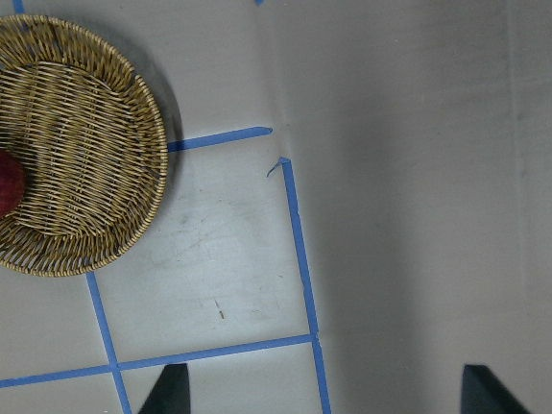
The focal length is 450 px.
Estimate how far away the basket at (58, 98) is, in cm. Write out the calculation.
True size ≈ 24.1 cm
Opposite edges: (68, 22), (68, 275)
Apparent size = 275 − 22 = 253 px
Distance = focal length × true size / apparent size = 450 × 24.1 / 253 = 42.9 cm
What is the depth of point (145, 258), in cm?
48.8
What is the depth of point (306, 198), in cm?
47.1
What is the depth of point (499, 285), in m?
0.50
